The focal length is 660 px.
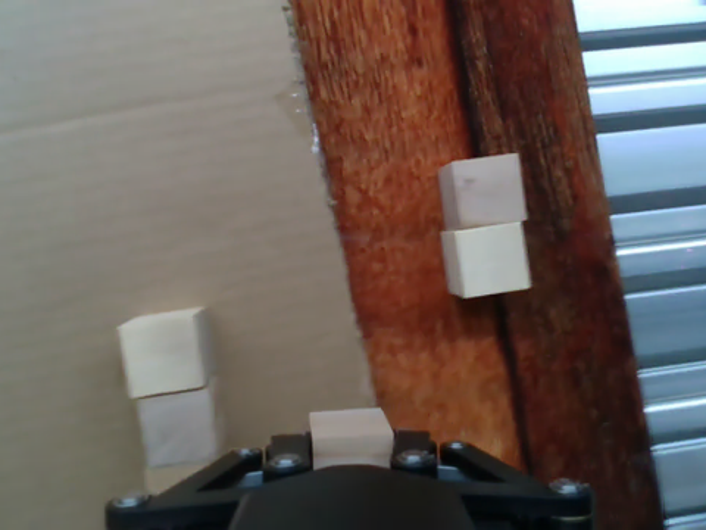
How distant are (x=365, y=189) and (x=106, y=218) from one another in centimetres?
11.6

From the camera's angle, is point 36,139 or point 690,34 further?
point 690,34

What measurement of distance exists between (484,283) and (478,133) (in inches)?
2.84

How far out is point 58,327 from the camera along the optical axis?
297 mm

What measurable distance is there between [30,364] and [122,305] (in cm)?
4.8

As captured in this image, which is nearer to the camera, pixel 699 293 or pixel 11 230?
pixel 11 230

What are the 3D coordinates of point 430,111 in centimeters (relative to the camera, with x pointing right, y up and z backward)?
(3.5, 7.0, -30.2)

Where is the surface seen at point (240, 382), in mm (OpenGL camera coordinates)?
(-51, -53, -300)

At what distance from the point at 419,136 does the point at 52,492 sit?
0.750 feet

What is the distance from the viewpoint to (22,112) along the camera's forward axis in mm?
295

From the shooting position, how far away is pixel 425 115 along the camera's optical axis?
11.90 inches

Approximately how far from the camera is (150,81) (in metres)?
0.296

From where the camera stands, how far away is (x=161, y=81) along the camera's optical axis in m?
0.296

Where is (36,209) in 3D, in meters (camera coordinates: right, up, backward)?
(-0.140, 0.024, -0.295)

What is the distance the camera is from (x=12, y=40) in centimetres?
29.4

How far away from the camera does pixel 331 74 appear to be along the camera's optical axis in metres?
0.300

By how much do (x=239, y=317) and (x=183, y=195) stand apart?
6.0cm

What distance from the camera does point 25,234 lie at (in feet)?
0.970

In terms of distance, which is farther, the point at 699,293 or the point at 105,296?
the point at 699,293

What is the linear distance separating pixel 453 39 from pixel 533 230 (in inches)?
3.75

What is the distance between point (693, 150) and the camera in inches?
12.48
